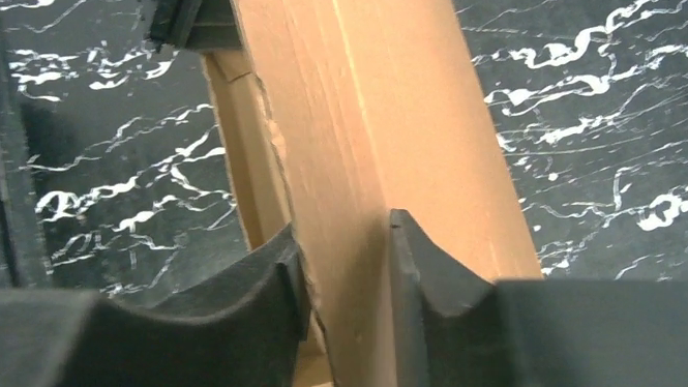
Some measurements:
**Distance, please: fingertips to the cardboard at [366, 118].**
1.3in

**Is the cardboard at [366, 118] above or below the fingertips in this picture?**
above

